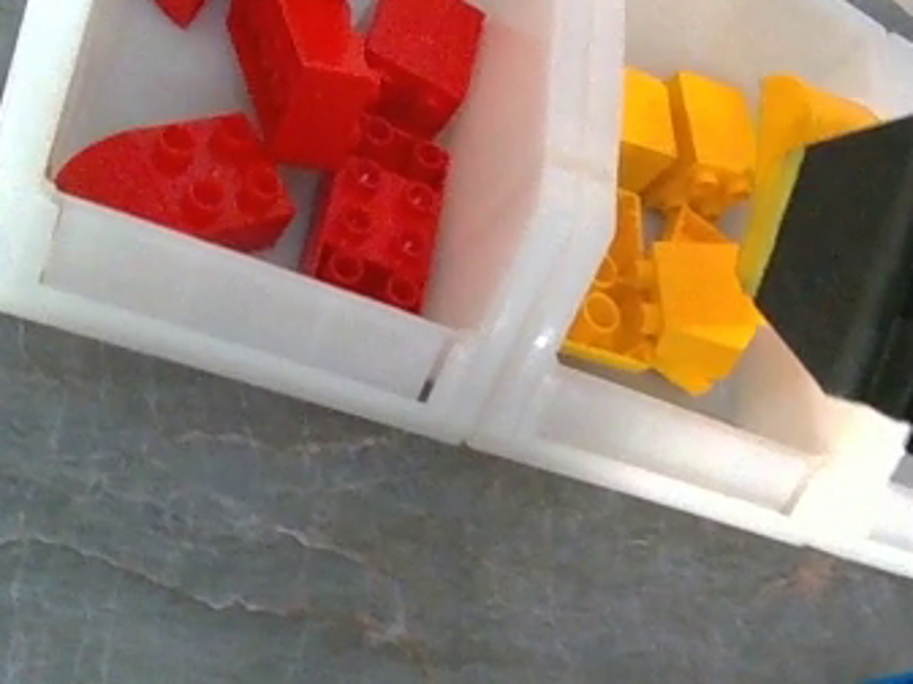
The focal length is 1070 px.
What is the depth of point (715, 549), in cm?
35.3
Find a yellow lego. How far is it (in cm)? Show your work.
Location: (713, 175)
Opposite edges: (695, 207), (722, 83)
Size in pixels = √((722 - 695)² + (207 - 83)²) = 127 px
Real size ≈ 4.7 cm
Distance = focal length · real size / size in pixels = 1070 · 4.7 / 127 = 39.6 cm
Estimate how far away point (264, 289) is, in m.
0.244
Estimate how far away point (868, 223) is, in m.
0.211
